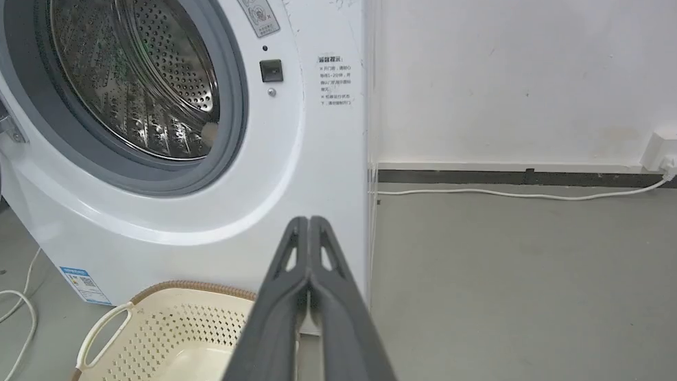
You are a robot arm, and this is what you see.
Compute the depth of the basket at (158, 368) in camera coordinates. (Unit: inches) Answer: Estimated at 21.5in.
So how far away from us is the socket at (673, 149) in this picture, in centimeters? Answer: Somewhere near 84.1cm.
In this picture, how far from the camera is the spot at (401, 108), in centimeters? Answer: 89.3cm.
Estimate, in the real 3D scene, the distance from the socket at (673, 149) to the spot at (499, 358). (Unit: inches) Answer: Approximately 27.0in.
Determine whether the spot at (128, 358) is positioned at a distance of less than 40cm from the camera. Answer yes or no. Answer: No.
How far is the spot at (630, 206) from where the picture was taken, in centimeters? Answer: It's 87.4cm away.
